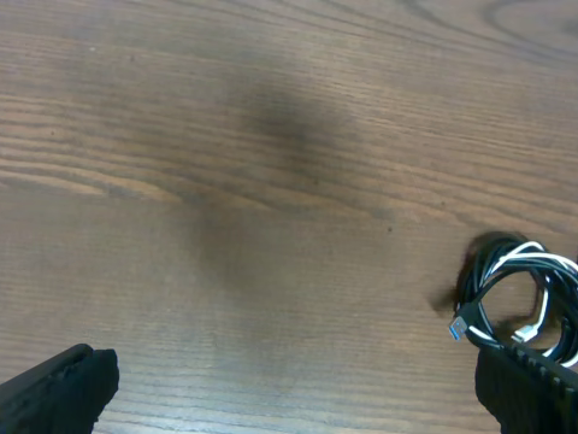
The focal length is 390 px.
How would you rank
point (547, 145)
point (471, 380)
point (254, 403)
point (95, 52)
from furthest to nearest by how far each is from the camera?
point (547, 145) > point (95, 52) > point (471, 380) > point (254, 403)

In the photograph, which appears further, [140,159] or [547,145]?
[547,145]

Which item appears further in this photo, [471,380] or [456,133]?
[456,133]

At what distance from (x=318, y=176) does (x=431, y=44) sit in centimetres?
19.2

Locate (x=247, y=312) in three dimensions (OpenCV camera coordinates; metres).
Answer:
(-0.032, 0.075, 0.306)

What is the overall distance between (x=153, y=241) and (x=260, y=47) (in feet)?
0.672

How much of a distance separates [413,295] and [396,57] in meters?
0.232

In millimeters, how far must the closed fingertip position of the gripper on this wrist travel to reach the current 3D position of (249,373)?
219

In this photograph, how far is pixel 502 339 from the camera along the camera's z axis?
32.3cm

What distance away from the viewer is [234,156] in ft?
1.109

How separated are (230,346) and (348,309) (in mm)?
97

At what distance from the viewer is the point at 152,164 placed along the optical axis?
328 millimetres

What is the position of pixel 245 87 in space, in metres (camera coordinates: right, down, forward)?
(-0.040, -0.118, 0.356)

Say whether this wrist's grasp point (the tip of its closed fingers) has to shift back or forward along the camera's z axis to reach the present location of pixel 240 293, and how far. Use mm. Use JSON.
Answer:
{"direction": "forward", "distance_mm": 214}

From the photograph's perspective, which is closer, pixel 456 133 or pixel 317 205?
pixel 317 205

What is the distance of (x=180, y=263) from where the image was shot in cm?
31.0

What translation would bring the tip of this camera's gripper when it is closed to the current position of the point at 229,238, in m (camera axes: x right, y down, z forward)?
(-0.050, -0.017, 0.224)

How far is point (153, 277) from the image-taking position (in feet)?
1.001

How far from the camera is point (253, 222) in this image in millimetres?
325

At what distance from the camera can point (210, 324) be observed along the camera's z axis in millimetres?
301

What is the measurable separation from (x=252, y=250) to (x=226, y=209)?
4.0 centimetres

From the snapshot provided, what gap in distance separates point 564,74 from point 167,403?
49.2 centimetres

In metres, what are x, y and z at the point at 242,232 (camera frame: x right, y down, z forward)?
(-0.038, 0.012, 0.322)

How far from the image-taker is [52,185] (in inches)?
12.38

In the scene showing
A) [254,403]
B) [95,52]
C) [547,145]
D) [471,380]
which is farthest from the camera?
[547,145]

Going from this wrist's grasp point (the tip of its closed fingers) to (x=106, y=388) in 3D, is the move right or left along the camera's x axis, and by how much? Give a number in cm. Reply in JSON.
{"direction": "left", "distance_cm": 4.7}

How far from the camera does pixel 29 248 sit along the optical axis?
0.300 meters
